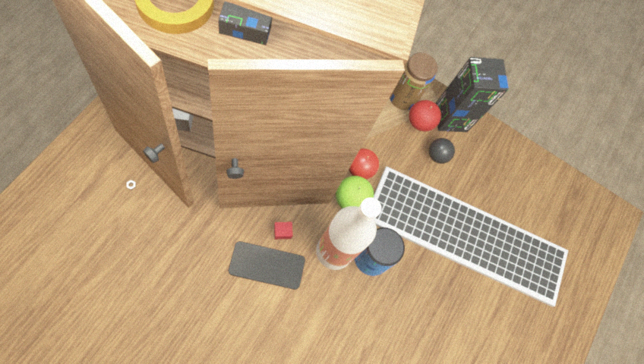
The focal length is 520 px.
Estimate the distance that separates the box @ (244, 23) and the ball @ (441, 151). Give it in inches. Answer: Roughly 21.3 inches
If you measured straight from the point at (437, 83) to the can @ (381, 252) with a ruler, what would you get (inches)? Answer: Roughly 19.2 inches
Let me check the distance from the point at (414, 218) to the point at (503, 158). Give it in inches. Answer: Roughly 10.9 inches
